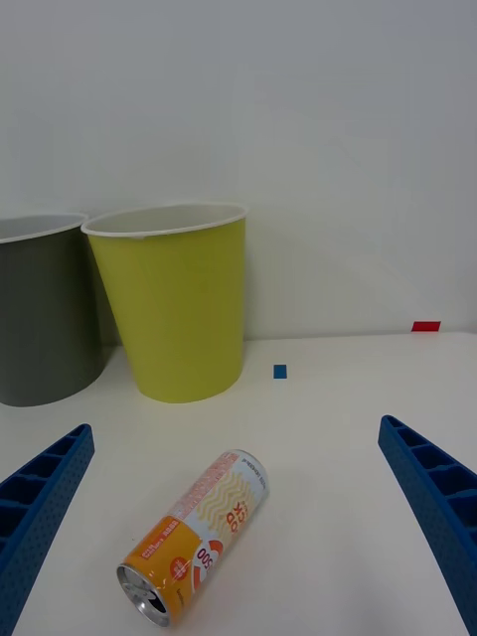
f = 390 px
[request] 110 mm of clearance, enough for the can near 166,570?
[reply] yes
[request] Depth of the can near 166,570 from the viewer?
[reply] about 262 mm
